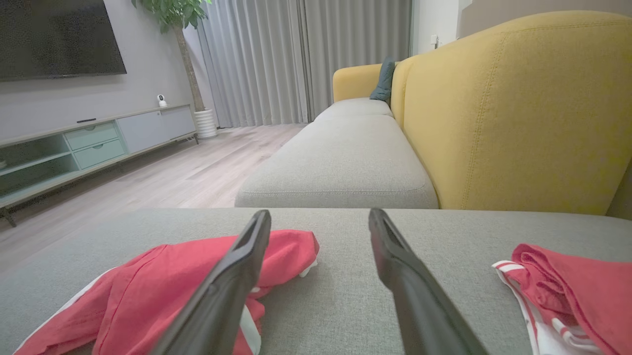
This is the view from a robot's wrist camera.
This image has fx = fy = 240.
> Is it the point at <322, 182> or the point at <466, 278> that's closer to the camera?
the point at <466, 278>
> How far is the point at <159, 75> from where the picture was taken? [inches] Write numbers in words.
one hundred fourteen inches
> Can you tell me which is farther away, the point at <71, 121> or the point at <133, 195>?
the point at <71, 121>
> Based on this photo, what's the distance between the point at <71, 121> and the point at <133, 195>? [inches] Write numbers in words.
forty-four inches
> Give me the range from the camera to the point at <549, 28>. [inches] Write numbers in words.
fifteen inches
